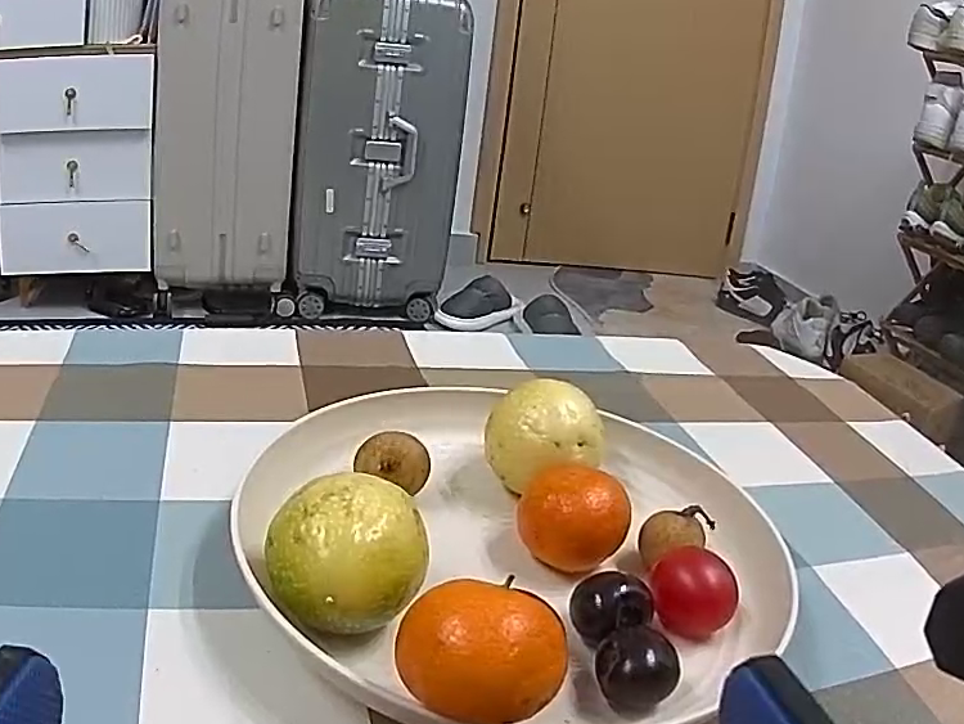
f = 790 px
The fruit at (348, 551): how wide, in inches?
Around 2.1 inches, I'd say.
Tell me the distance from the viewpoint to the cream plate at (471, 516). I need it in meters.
I'd say 0.349 meters.
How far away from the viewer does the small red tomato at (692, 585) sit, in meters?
About 0.276 meters.
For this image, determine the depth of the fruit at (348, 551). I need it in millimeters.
Approximately 246 millimeters.
